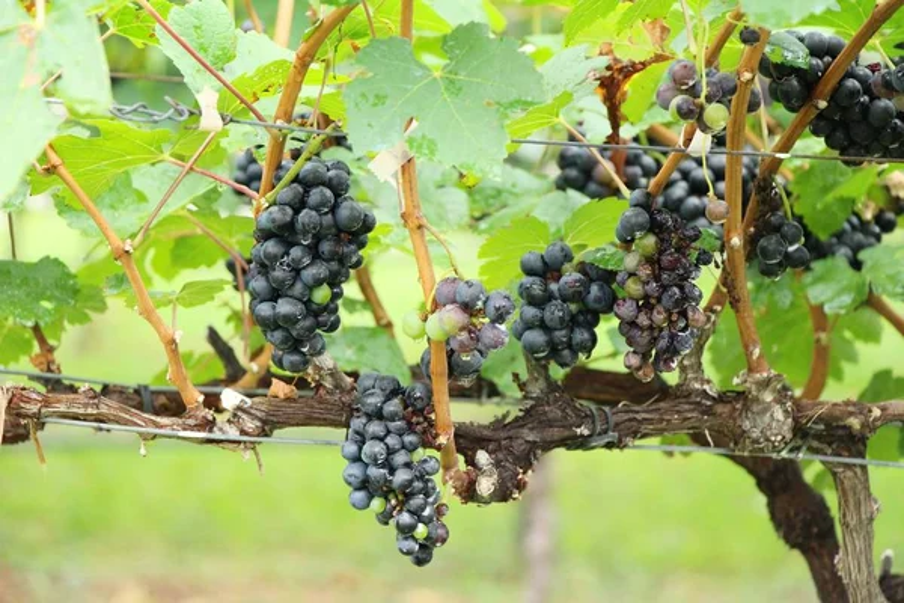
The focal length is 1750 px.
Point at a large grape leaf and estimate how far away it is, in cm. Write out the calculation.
Pixel: (442, 98)
Edges: (347, 107), (541, 89)
Size in pixels = sqrt((541 - 347)^2 + (107 - 89)^2) = 195 px
Actual size: about 14.0 cm
Distance from the camera = focal length * actual size / size in pixels = 1750 * 14.0 / 195 = 125.6 cm
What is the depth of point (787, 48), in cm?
138.0
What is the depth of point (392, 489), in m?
1.370
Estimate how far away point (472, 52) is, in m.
1.275
